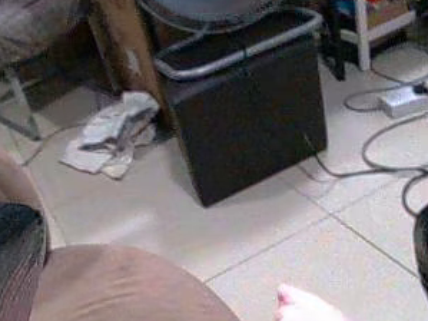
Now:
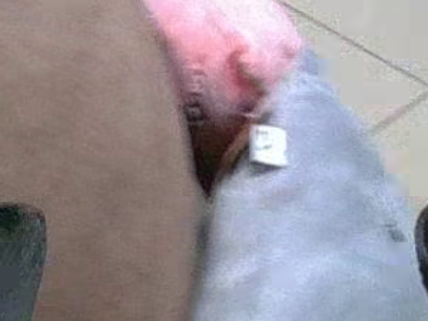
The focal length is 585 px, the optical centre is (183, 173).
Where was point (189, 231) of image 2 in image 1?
out of view
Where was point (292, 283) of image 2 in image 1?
out of view
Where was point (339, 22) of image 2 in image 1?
out of view
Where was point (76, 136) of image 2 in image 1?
out of view
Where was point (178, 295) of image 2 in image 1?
out of view
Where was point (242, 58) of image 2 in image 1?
out of view
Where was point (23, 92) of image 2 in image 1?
out of view
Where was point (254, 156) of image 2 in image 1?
out of view
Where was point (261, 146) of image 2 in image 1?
out of view
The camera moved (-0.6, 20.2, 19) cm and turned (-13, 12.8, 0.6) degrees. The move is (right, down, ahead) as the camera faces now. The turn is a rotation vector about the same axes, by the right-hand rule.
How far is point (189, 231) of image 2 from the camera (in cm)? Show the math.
In image 1: out of view, so can't triangulate
Depth ≈ 27.1 cm
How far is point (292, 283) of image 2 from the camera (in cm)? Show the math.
In image 1: out of view, so can't triangulate
Depth ≈ 23.3 cm
